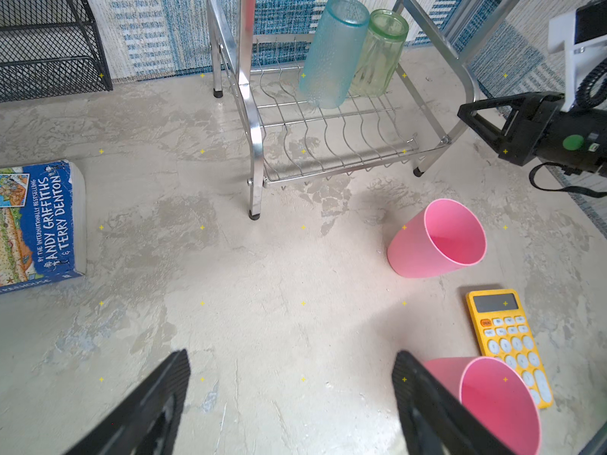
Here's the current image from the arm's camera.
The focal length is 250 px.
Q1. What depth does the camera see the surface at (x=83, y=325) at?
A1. 26.7cm.

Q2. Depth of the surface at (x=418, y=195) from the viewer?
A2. 45.3cm.

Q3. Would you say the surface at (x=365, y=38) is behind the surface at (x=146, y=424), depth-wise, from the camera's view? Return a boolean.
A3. True

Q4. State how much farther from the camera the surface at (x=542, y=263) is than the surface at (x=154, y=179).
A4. 11.2cm.

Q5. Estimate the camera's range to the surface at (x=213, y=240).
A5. 33.6cm.

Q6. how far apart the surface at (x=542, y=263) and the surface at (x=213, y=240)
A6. 54.4cm.

